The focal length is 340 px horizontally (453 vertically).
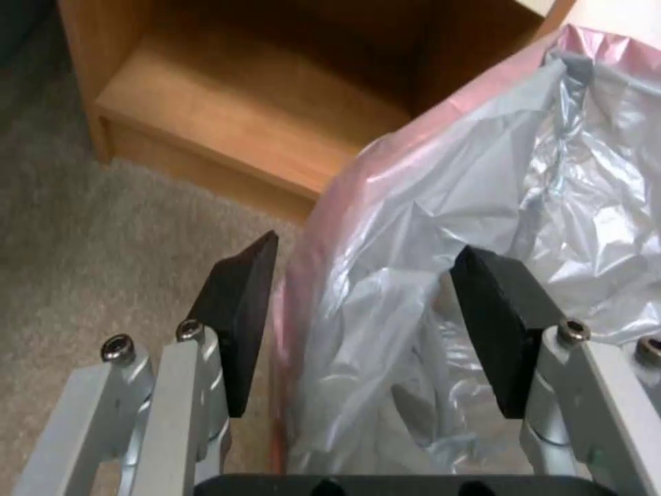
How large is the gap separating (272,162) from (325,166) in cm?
6.5

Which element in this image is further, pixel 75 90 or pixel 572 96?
pixel 75 90

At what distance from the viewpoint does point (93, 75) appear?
13.66 inches

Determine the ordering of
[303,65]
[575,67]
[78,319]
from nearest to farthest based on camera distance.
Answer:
[575,67]
[78,319]
[303,65]

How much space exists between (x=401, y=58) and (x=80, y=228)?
1.600ft

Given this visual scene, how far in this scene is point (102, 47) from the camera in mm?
349

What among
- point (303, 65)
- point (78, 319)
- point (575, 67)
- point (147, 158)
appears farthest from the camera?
point (303, 65)

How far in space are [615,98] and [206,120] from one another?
1.214 ft

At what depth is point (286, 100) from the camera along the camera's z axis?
0.44 m

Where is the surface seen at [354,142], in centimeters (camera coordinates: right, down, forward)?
(3.1, -10.4, 44.6)

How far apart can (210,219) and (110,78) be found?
0.514 ft

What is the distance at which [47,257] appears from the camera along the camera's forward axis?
0.34m

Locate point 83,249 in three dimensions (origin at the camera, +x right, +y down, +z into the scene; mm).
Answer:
(-264, 1, 357)

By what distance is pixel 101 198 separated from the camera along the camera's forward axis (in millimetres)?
383

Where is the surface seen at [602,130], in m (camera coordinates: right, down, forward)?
(0.104, -0.034, 0.128)

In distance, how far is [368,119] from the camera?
0.47m

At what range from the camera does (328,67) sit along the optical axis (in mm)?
496

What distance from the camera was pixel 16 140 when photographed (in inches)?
14.88

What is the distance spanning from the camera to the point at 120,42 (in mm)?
376

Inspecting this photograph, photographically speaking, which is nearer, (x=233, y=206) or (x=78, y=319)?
(x=78, y=319)

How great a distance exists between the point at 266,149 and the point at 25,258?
0.26m

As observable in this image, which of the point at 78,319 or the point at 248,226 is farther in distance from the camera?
the point at 248,226

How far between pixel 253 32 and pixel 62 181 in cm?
27.6
